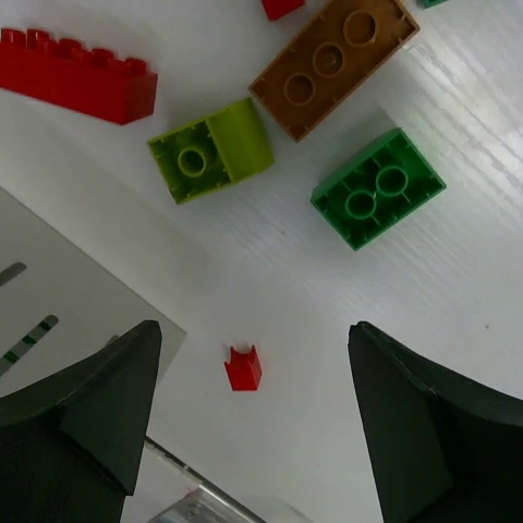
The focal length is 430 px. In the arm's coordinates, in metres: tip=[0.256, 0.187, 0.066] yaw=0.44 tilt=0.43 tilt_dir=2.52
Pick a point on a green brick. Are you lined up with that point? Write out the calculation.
Green brick: pixel (388, 180)
Spot straight below the gripper: (290, 234)
Gap right in the image ~ 0.044 m
Gap up in the image ~ 0.037 m
Image right, in the arm's axes = (cos(yaw), sin(yaw)) = (cos(0.44), sin(0.44)) = (0.905, 0.426)
Image up, in the arm's axes = (-sin(yaw), cos(yaw)) = (-0.426, 0.905)
Move = gap right * image right + gap up * image up = 0.044 * (0.905, 0.426) + 0.037 * (-0.426, 0.905) = (0.024, 0.052) m
Target = tip + move = (0.256, 0.187) + (0.024, 0.052) = (0.280, 0.239) m
Length of the move = sqrt(0.024**2 + 0.052**2) = 0.057 m
Lined up (within 0.02 m)? 0.057 >= 0.02, so no
